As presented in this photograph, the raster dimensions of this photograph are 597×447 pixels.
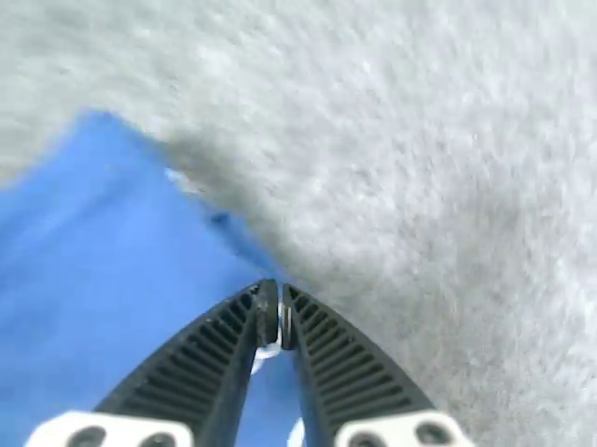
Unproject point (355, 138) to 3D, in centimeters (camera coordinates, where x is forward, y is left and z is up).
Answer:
(16.9, -1.9, 3.5)

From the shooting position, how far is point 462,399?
18.1 cm

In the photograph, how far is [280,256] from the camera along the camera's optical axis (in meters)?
0.166

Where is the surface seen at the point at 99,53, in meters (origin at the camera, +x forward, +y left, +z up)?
(0.152, 0.075, 0.061)

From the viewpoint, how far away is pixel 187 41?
157 millimetres

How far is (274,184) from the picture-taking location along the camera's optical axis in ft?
0.539

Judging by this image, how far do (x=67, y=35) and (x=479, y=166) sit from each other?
6.55 inches

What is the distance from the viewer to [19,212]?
14.3 cm

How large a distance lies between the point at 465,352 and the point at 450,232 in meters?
0.052

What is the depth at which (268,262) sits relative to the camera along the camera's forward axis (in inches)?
6.50

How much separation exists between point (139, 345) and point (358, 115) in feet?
0.396

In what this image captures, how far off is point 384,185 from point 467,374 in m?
0.089

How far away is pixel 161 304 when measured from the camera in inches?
5.82

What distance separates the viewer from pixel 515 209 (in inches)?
7.17

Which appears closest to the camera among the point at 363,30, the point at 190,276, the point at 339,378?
the point at 339,378

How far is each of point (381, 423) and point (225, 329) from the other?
4.8cm

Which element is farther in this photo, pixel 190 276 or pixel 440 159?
pixel 440 159

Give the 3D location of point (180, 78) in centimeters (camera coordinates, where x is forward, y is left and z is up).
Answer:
(15.7, 4.8, 5.4)

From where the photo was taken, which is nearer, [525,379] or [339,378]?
[339,378]

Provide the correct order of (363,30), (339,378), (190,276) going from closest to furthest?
(339,378) < (190,276) < (363,30)

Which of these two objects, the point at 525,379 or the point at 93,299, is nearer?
the point at 93,299

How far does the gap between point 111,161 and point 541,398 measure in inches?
8.00

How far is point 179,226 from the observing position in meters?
0.145
